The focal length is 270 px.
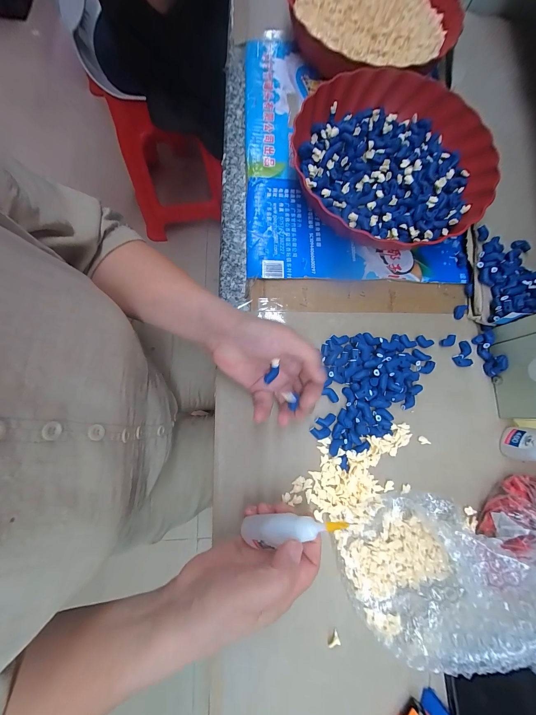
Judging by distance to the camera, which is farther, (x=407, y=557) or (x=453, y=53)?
(x=453, y=53)

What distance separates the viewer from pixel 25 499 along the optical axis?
159mm

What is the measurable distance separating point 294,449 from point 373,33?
0.62m

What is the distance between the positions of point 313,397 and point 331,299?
0.14m

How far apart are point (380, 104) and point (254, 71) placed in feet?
0.67

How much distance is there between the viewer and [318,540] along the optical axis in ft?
0.75

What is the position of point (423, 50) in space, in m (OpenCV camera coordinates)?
(0.235, -0.465, 0.404)

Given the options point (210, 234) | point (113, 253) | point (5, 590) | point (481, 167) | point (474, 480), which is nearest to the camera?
point (5, 590)

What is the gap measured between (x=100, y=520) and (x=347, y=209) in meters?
0.39

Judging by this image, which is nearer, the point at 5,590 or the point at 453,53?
the point at 5,590

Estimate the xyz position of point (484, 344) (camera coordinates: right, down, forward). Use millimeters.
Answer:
(255, -15, 313)

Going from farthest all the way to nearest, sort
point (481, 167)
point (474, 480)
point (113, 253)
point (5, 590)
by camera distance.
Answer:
point (481, 167)
point (474, 480)
point (113, 253)
point (5, 590)

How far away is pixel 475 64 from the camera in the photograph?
15.61 inches

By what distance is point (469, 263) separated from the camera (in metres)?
0.34

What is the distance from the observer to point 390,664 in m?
0.24

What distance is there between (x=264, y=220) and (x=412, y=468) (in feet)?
1.11

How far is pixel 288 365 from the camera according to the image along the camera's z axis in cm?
26.0

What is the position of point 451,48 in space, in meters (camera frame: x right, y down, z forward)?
(0.253, -0.426, 0.367)

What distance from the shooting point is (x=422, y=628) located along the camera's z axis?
0.22 metres

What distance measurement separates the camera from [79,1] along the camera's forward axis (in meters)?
0.57

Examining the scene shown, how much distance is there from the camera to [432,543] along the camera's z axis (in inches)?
10.61

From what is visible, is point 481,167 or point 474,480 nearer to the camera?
point 474,480

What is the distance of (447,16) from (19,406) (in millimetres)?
696
